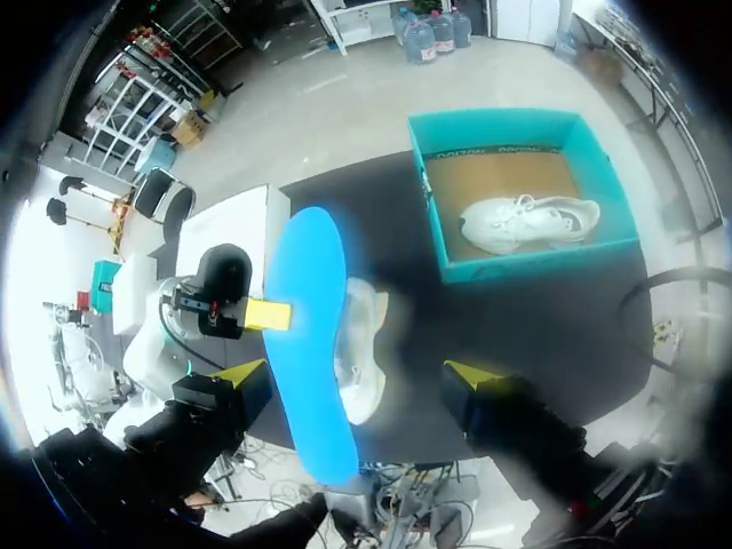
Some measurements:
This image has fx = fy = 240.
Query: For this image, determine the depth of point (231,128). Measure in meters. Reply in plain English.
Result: 2.02m.
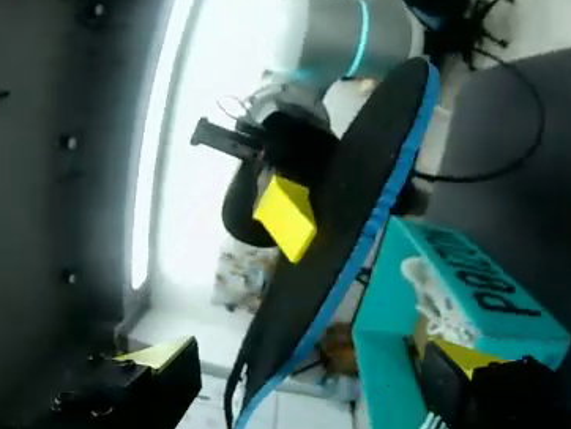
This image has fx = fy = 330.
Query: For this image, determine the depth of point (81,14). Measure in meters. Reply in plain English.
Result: 2.15m.
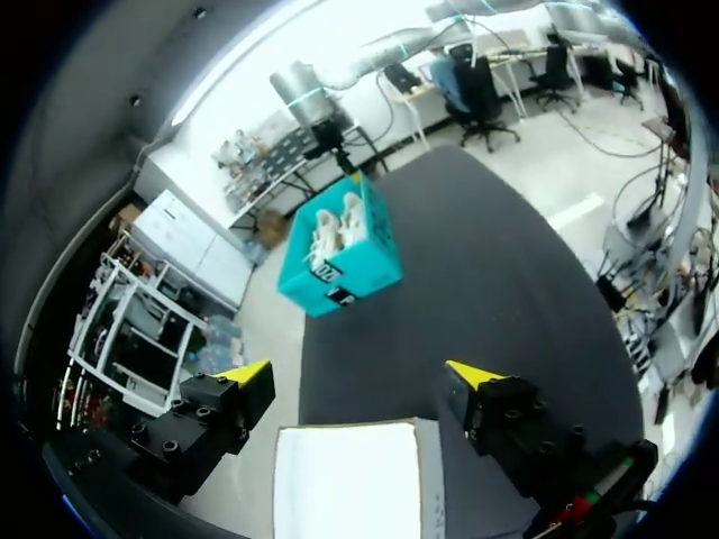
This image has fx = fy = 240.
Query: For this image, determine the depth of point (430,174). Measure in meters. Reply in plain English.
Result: 0.79m.
